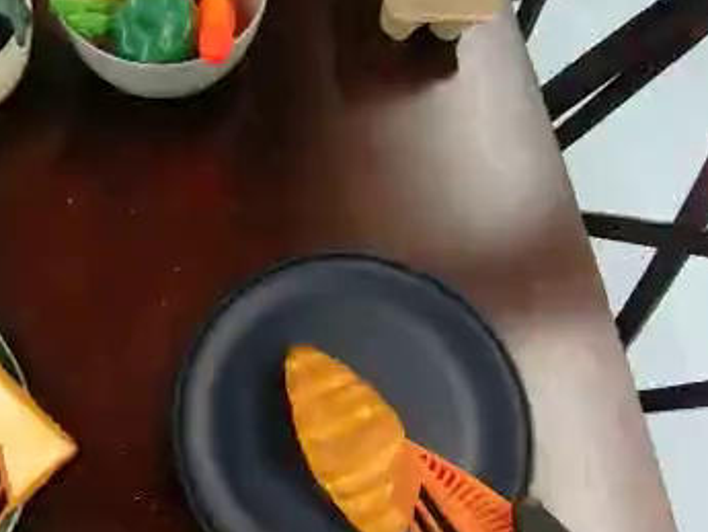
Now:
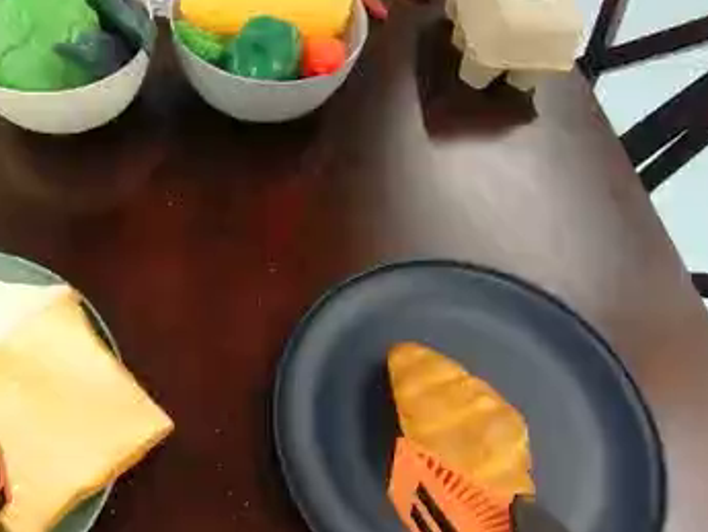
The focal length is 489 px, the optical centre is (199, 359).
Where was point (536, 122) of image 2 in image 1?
[456, 78]
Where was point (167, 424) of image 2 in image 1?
[70, 448]
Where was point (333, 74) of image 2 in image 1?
[230, 50]
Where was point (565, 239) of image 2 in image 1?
[473, 216]
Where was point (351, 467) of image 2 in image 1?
[252, 470]
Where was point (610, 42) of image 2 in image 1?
out of view
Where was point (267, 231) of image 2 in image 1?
[171, 225]
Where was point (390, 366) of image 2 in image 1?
[286, 371]
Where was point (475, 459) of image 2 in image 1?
[352, 464]
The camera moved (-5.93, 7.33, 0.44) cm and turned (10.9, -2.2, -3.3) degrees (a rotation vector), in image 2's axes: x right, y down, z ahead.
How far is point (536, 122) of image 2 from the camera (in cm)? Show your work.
Match in image 1: (456, 78)
Lens distortion: small
Corrected for the turn = (456, 78) rotated by (-10.9, 2.2, 3.3) degrees = (470, 201)
Parallax in y = 201 - 122 = 79 px
Pixels from centre = 201 - 359 = -158 px
Depth = (focal length * move down - pixels from centre * move ahead) / parallax = (489 * 7.33 - (-158) * 0.44) / 79 = (3584.37 - (-69.52)) / 79 = 3653.89 / 79 = 46.3 cm
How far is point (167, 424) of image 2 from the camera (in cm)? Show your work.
Match in image 1: (70, 448)
Lens distortion: small
Corrected for the turn = (70, 448) rotated by (-10.9, 2.2, 3.3) degrees = (76, 540)
Parallax in y = 540 - 424 = 116 px
Pixels from centre = 540 - 359 = 181 px
Depth = (focal length * move down - pixels from centre * move ahead) / parallax = (489 * 7.33 - 181 * 0.44) / 116 = (3584.37 - 79.64) / 116 = 3504.73 / 116 = 30.2 cm
